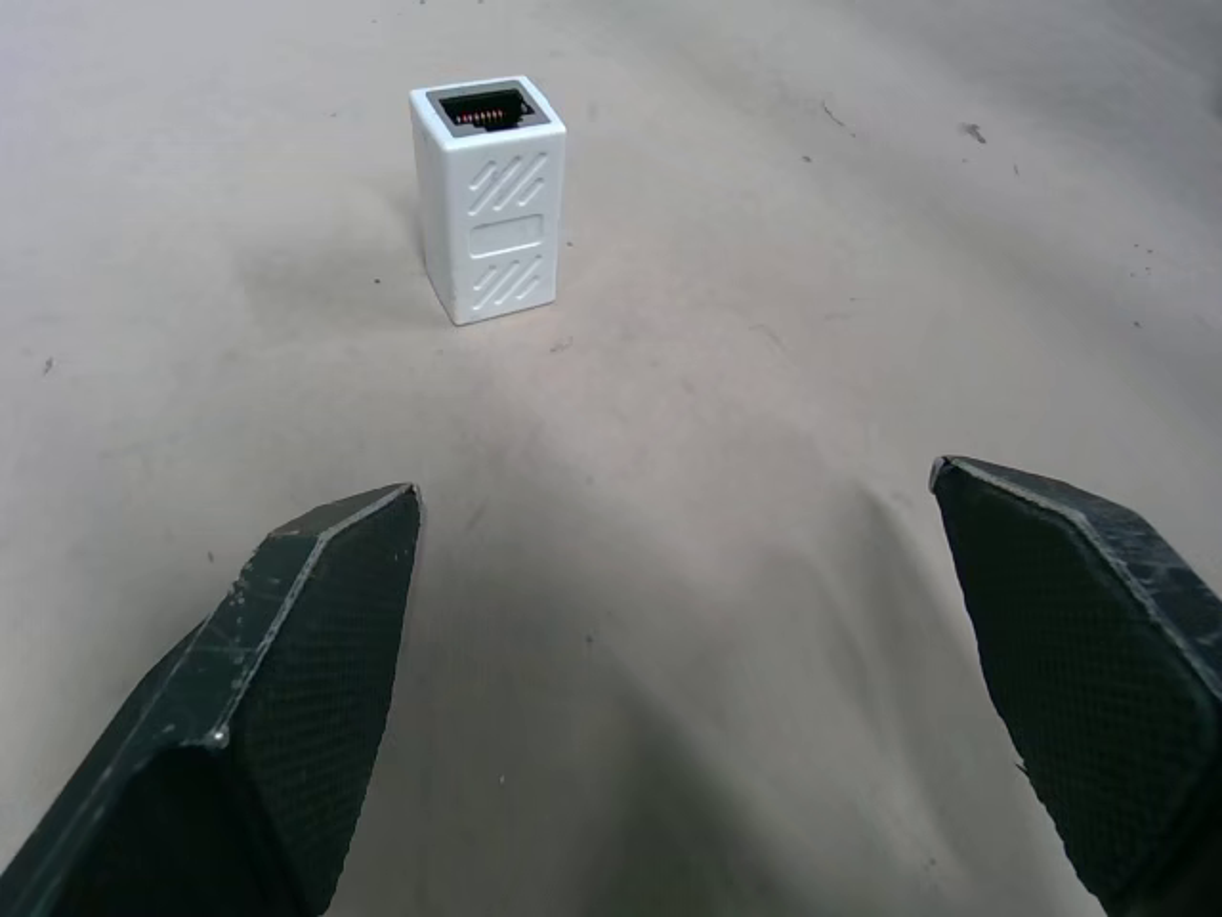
[request] check: width of the coupler seen at (489, 197) < 1 centimetre? True or false?
[reply] false
[request] Before I go further, how long is the coupler seen at (489, 197)? A rough figure will do. Don't use digits.
[reply] four centimetres
[request] What depth does the camera see the coupler seen at (489, 197) at? A rough figure will do. Don't use digits.
[reply] twelve centimetres
